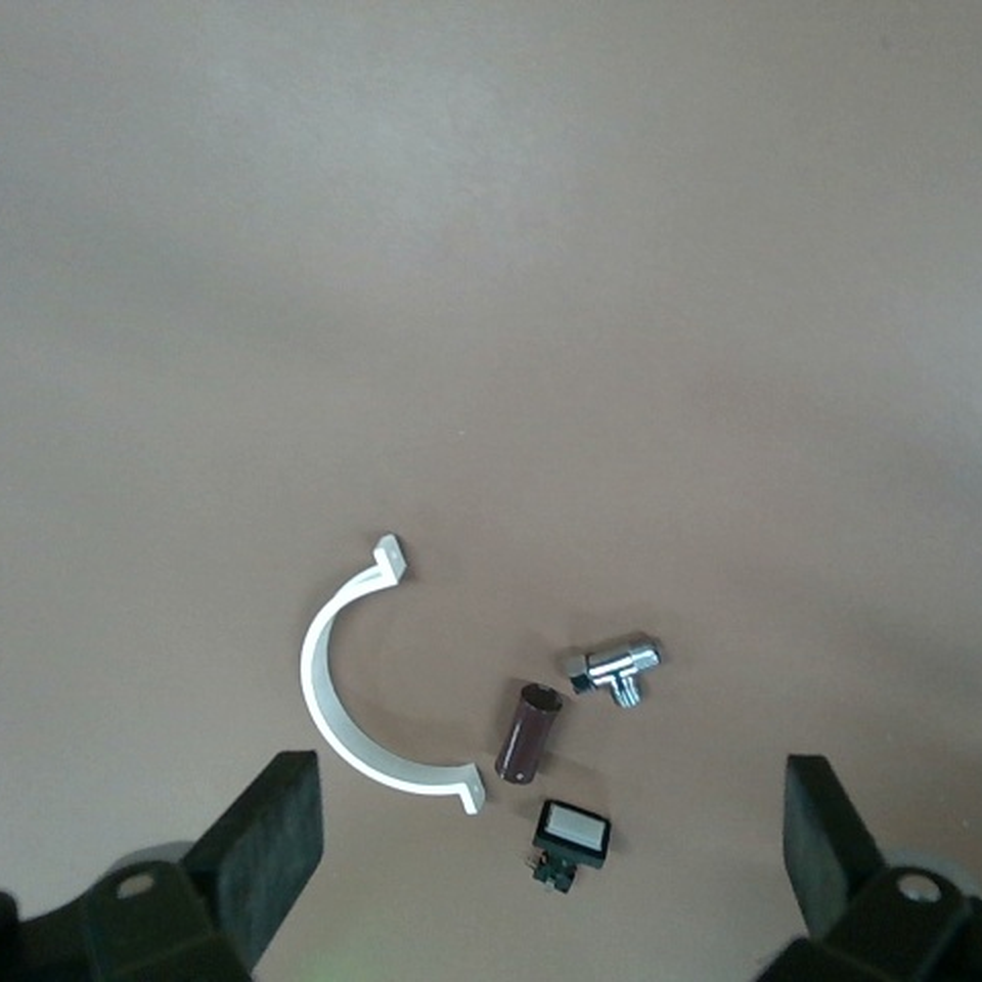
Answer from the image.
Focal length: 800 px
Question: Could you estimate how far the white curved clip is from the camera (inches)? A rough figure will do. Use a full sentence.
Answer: The white curved clip lies at roughly 22 inches from the camera.

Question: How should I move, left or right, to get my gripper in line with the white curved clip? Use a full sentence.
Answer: The lateral correction needed for the white curved clip is to the left.

